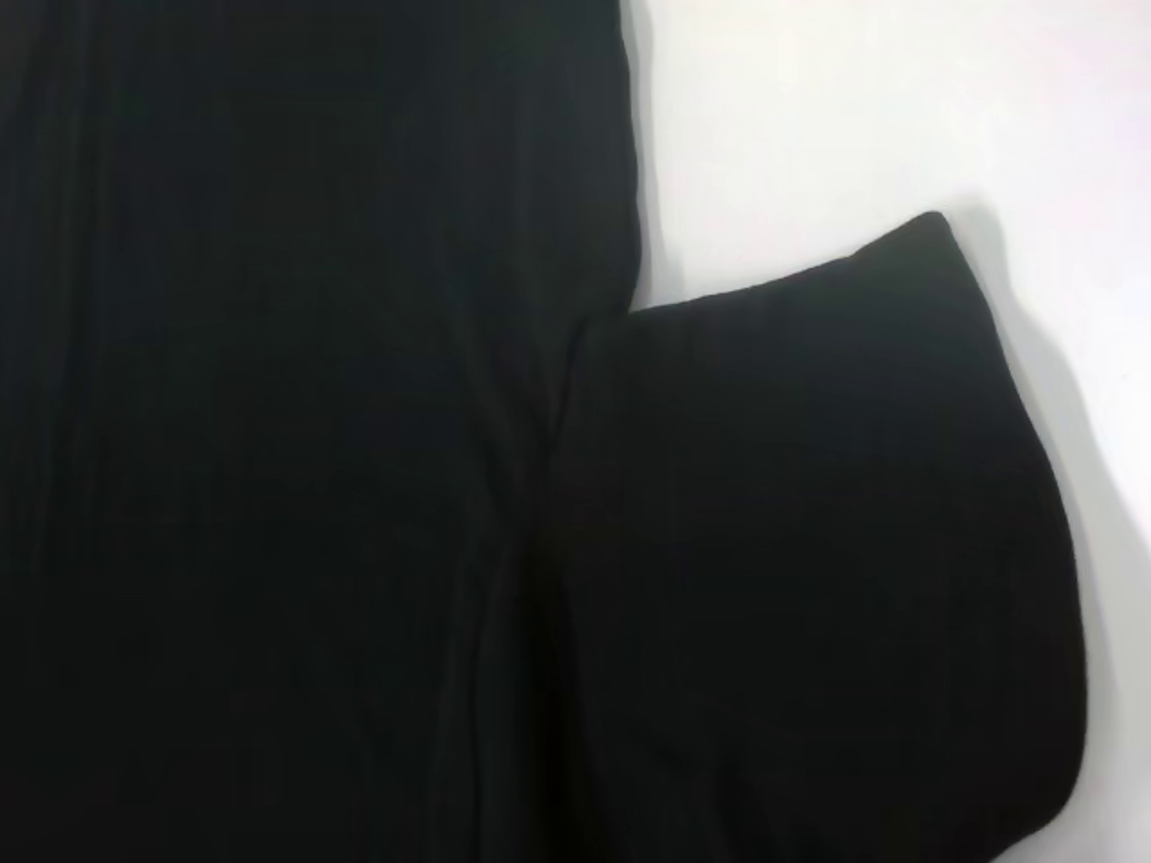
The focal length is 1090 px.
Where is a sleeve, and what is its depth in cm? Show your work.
Pixel: (828, 576)
Endpoints: (548, 597), (1068, 523)
Size in pixels = √((1068 - 548)² + (597 - 523)²) = 525 px
Actual size ≈ 11.0 cm
Distance from the camera = focal length × actual size / size in pixels = 1090 × 11.0 / 525 = 22.8 cm
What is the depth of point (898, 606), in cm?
20.5
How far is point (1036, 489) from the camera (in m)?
0.198
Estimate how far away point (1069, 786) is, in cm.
18.0
